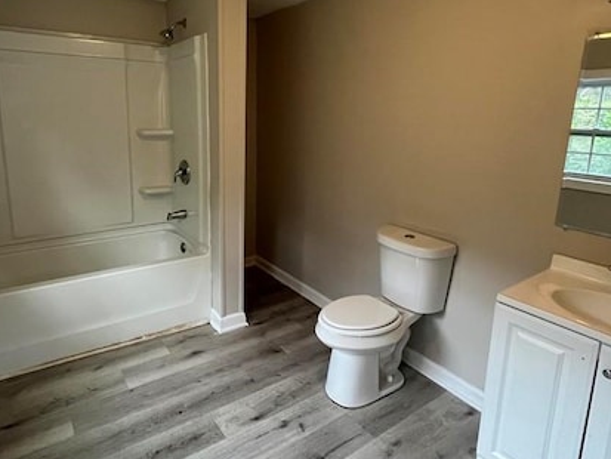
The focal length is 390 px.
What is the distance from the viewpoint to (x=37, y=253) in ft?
8.63

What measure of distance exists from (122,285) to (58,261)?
0.75 m

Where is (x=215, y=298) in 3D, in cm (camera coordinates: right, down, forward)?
(-66, 47, 278)

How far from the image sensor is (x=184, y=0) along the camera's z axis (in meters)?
2.51

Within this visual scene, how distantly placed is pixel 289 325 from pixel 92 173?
1.84 metres

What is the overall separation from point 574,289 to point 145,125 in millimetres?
2797

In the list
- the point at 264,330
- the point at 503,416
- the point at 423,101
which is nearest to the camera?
the point at 503,416

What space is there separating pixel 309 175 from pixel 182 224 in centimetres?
107

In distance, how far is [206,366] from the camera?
237cm

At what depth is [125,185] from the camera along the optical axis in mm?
2932

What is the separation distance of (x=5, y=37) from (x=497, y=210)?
3.06 m

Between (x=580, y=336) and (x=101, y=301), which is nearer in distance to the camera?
(x=580, y=336)

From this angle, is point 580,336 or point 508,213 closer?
point 580,336

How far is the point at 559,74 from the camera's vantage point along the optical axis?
1720 mm

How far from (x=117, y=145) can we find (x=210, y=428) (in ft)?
6.76

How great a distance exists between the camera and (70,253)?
9.09 feet

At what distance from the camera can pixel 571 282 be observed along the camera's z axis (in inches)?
68.9

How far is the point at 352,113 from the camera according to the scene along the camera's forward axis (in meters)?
2.59

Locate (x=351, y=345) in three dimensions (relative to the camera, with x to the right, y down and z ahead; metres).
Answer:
(0.20, 0.55, 2.05)

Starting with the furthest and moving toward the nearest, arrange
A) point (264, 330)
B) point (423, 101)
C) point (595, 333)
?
1. point (264, 330)
2. point (423, 101)
3. point (595, 333)

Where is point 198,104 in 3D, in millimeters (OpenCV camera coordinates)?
(-726, -846, 2481)

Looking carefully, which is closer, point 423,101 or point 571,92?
point 571,92

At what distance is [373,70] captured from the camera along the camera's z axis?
7.88 ft
